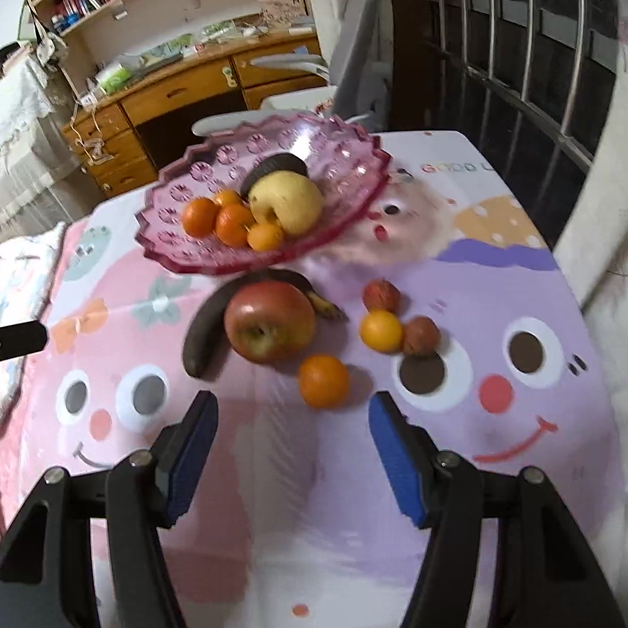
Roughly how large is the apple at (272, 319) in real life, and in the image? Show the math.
Real size: about 6.8 cm
Edge pixels: (226, 333), (313, 308)
Apparent size = sqrt((313 - 226)^2 + (333 - 308)^2) = 91 px
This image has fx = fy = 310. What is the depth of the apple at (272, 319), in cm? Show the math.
Depth = focal length * real size / apparent size = 310 * 6.8 / 91 = 23.2 cm
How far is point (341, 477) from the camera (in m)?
0.205
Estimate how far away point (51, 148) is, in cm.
98.7
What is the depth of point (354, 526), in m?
0.184
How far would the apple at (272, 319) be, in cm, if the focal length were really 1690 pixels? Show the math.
Depth = focal length * real size / apparent size = 1690 * 6.8 / 91 = 126.3 cm
